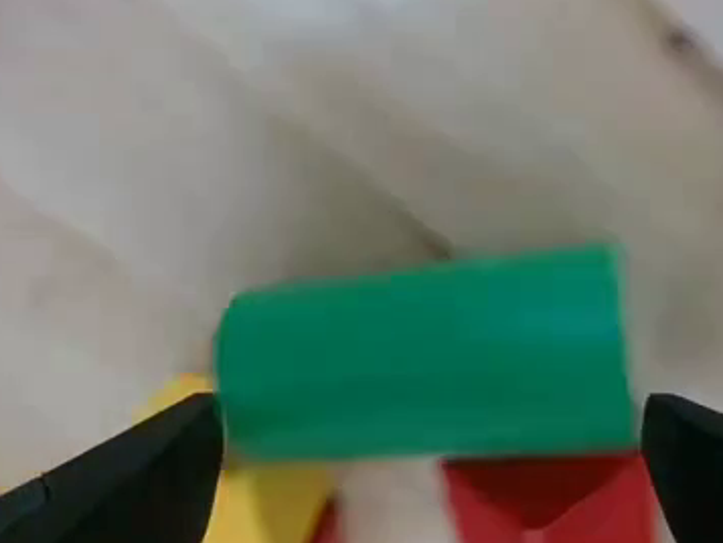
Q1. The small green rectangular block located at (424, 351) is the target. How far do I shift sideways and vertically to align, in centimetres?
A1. Left by 0.5 centimeters, up by 1.7 centimeters.

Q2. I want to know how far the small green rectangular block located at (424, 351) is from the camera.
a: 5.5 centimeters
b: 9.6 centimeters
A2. b

